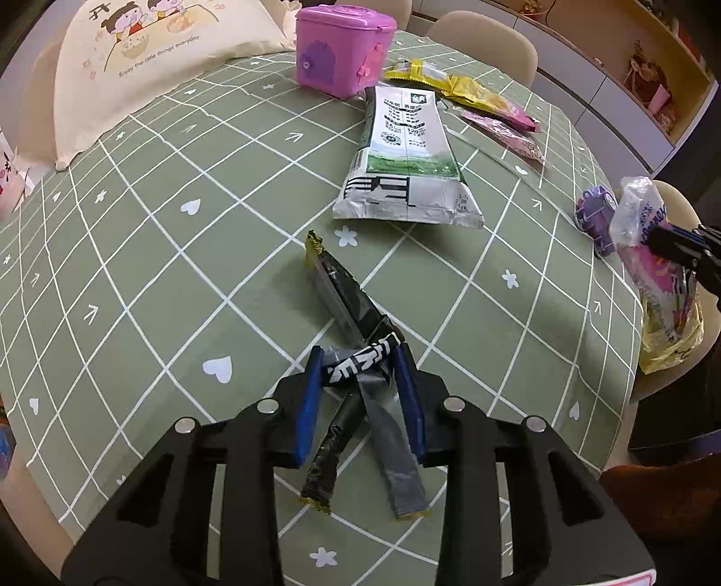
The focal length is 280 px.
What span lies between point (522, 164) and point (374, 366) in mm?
260

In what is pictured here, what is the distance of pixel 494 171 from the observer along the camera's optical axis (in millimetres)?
214

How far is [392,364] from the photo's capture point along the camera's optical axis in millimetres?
116

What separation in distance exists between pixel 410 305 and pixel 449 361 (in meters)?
0.037

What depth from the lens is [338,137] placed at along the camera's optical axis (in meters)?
0.200

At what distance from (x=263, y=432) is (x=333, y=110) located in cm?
25.5

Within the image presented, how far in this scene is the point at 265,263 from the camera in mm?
145

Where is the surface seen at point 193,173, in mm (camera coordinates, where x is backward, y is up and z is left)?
(-167, 85, 123)

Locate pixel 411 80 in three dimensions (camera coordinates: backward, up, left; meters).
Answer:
(-0.272, 0.259, -0.067)

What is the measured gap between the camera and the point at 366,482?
0.107 meters

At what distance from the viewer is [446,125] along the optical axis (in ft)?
0.775

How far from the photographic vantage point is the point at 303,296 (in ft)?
0.463

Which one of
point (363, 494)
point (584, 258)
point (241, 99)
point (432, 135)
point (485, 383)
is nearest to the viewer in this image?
point (363, 494)

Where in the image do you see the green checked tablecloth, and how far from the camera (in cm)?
[135,271], 13.1 cm

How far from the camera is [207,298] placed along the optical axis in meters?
0.132

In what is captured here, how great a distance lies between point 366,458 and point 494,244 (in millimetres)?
157

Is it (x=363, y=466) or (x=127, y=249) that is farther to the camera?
(x=127, y=249)

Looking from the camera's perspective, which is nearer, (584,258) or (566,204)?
(584,258)
